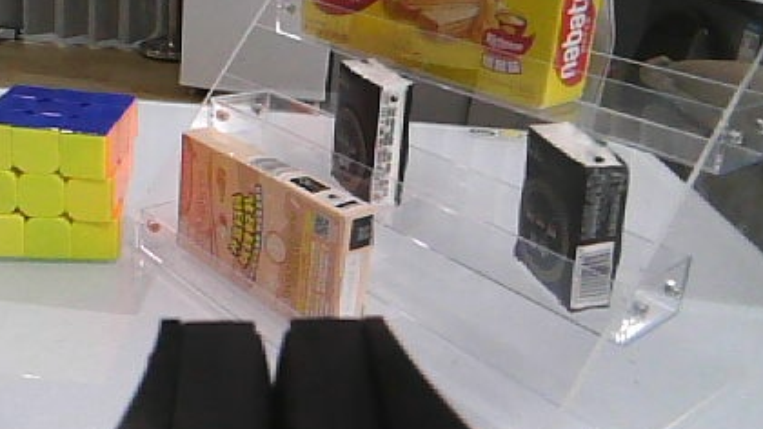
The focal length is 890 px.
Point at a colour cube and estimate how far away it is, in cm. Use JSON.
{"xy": [49, 151], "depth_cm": 55.5}
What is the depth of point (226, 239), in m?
0.558
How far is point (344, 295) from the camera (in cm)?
48.5
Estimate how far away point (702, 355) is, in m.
0.537
